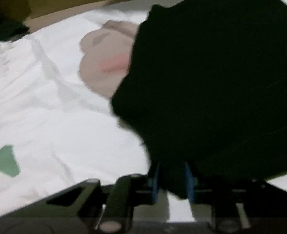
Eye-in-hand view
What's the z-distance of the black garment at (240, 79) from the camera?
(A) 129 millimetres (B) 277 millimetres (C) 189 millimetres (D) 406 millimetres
C
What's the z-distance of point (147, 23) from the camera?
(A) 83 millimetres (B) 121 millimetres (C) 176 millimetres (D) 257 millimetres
D
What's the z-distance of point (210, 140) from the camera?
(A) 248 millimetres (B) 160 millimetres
B
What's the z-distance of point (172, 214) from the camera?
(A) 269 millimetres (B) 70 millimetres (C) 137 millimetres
C
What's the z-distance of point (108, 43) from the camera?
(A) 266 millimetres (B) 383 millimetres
A
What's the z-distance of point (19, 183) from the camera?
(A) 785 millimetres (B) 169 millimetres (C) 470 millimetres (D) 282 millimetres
B
